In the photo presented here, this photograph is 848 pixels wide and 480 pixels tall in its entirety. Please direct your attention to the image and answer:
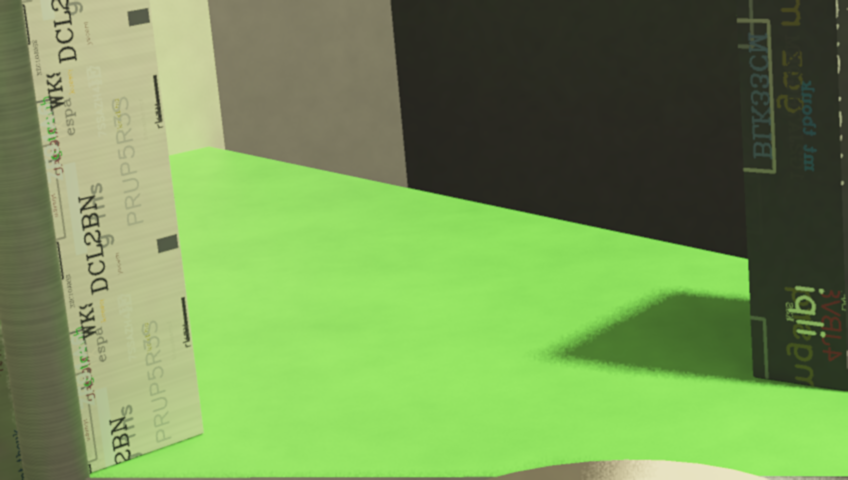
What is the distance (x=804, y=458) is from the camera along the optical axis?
609mm

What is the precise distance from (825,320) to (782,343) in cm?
2.1

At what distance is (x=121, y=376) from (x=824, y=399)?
0.251 meters

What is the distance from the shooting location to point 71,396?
605mm

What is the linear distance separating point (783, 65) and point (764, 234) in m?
0.063

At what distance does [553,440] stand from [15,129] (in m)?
0.213

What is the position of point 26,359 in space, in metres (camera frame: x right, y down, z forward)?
(-0.128, 0.039, 0.595)

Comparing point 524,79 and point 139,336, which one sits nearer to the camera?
point 139,336

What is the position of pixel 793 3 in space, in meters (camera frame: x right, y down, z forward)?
(0.128, -0.082, 0.639)

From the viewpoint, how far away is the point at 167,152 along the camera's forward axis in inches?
25.76

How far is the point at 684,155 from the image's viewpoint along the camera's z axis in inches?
43.62

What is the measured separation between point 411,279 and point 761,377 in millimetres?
221

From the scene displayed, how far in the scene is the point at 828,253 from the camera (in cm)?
65.5

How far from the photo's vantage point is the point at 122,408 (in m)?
0.657

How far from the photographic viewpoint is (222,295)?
862 millimetres

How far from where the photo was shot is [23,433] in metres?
0.604

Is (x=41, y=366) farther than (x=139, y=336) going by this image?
No

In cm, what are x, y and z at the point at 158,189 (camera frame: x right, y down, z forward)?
(-9.4, -1.8, 65.4)

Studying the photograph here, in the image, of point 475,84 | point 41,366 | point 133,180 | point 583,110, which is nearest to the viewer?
point 41,366

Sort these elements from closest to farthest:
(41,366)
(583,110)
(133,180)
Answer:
(41,366) → (133,180) → (583,110)

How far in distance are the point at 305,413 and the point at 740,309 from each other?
0.644 feet

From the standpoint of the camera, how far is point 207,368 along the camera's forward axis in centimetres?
75.8

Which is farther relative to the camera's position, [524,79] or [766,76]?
[524,79]
